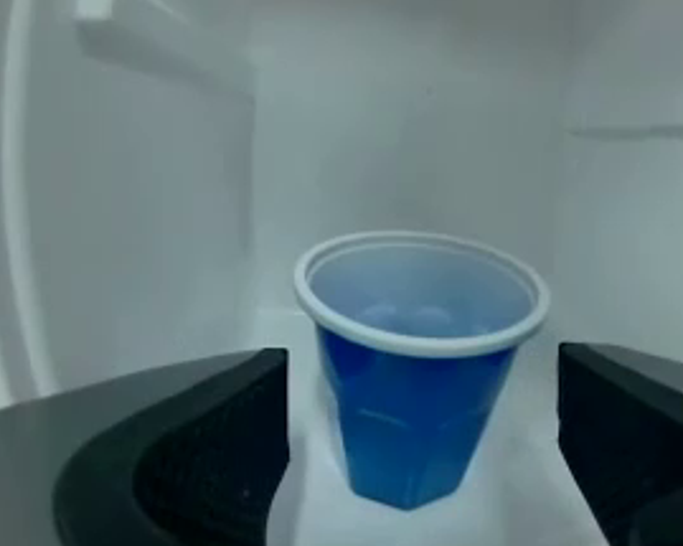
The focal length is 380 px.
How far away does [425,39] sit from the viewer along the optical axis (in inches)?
7.06

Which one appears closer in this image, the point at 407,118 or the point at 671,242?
the point at 671,242

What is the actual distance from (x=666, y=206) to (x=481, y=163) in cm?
10.6

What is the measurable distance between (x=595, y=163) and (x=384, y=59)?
13.8 centimetres

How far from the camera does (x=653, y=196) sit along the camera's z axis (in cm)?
14.7

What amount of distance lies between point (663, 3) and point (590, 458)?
200 millimetres

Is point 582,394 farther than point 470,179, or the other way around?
point 470,179

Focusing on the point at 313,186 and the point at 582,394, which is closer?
the point at 582,394

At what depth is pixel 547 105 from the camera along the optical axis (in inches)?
7.63

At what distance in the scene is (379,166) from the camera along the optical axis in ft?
0.69

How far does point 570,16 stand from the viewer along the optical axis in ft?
0.56

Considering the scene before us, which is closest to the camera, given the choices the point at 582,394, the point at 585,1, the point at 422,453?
the point at 582,394

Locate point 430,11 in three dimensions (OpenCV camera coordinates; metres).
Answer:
(0.044, -0.142, 0.172)

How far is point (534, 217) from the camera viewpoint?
8.75 inches

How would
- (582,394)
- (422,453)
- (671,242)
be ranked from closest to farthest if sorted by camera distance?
(582,394), (422,453), (671,242)

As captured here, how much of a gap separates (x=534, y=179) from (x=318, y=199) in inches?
5.23

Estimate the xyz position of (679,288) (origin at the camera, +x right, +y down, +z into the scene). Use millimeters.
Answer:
(153, 18, 140)

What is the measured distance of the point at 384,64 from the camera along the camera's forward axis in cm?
18.6

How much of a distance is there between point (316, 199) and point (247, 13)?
10.8 centimetres

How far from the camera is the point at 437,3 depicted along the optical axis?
0.17m

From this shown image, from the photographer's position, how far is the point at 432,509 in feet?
0.47

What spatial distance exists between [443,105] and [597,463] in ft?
0.61

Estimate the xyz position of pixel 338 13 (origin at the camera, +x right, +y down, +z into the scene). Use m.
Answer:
(-0.007, -0.135, 0.175)
